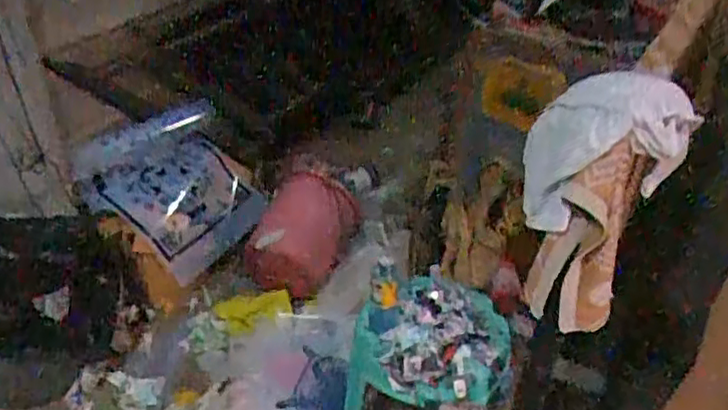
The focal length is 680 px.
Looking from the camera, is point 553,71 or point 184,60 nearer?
point 184,60

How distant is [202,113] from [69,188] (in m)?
0.475

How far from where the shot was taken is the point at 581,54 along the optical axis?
6.678 feet

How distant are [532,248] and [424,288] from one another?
1.041 feet

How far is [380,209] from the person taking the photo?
223.2 cm

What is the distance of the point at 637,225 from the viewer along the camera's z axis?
3.743ft

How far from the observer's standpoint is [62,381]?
67.57 inches

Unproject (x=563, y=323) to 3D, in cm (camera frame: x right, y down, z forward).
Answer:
(31.6, 18.8, 107.8)

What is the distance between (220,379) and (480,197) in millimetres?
805

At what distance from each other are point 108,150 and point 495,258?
103.9 cm

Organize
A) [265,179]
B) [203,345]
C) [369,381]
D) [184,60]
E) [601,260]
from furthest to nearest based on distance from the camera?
[265,179]
[203,345]
[184,60]
[369,381]
[601,260]

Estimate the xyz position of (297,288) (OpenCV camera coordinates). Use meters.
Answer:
(-0.209, 0.263, 2.143)

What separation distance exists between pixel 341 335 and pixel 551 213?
89.7 cm

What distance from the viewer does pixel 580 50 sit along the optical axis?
203.2 centimetres

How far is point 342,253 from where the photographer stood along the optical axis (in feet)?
7.165

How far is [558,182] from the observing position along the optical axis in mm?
960

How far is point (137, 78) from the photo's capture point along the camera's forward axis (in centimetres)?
170.5

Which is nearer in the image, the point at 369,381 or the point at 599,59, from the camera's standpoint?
the point at 369,381

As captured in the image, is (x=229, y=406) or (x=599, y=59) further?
(x=599, y=59)

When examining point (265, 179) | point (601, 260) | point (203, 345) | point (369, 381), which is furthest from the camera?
point (265, 179)

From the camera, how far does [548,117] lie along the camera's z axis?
1.004 m

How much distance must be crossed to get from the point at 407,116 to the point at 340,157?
26.3 centimetres

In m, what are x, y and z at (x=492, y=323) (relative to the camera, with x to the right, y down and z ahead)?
(0.259, 0.239, 1.372)
